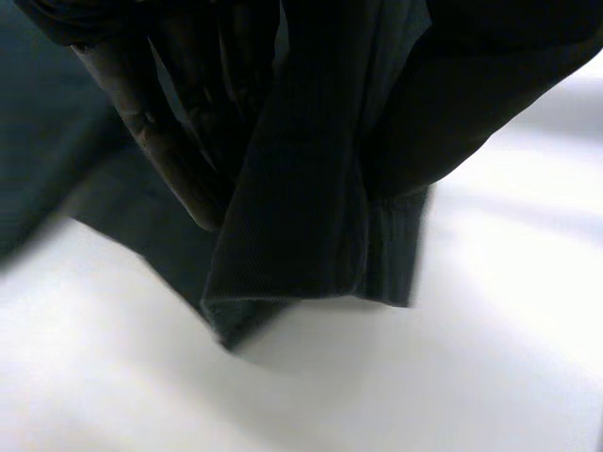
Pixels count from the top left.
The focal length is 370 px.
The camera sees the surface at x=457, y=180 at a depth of 31 cm.
